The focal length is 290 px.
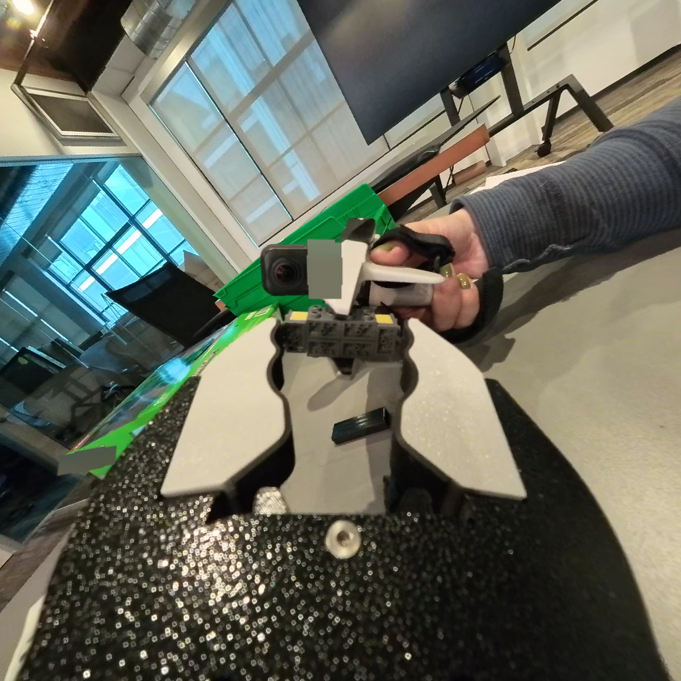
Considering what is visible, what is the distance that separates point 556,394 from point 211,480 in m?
0.18

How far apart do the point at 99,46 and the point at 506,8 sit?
3.66 meters

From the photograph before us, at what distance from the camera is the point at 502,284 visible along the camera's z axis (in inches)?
7.85

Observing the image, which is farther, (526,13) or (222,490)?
(526,13)

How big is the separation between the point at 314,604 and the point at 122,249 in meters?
5.62

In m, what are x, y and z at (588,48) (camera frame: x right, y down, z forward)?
(2.342, -2.750, 2.693)

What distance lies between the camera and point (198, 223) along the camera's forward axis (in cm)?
384.0

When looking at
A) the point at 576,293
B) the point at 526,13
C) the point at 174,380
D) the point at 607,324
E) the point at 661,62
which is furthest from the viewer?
the point at 661,62

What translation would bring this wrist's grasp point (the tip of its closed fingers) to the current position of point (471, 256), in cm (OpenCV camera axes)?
(10.2, -5.6, 7.9)

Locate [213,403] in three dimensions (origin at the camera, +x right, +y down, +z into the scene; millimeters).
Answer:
(-36, 18, 81)

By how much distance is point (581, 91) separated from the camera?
194.4cm

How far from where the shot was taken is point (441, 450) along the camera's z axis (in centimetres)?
6.9

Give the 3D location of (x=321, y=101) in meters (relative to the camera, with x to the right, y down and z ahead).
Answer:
(-0.211, -2.698, 3.232)

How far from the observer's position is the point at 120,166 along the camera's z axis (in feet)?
11.89

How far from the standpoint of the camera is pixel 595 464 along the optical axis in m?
0.13

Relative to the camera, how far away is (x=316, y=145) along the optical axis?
3.48 meters

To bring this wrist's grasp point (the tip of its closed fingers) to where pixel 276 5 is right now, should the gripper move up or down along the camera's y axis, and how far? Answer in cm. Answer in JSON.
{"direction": "up", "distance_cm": 335.8}

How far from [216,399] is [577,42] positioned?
4.44m

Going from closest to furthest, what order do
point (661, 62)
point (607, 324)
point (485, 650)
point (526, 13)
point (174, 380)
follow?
point (485, 650)
point (607, 324)
point (174, 380)
point (526, 13)
point (661, 62)

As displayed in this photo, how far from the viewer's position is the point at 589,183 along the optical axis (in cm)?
20.0

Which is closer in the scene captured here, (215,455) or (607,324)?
(215,455)

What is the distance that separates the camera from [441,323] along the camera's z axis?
0.675 ft

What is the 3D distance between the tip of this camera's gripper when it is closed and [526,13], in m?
2.88

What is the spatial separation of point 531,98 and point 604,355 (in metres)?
4.05

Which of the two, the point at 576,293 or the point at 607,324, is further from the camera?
the point at 576,293

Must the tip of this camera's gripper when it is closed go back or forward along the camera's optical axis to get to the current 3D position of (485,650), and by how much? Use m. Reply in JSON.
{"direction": "back", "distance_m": 0.105}

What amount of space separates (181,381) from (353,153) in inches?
152.84
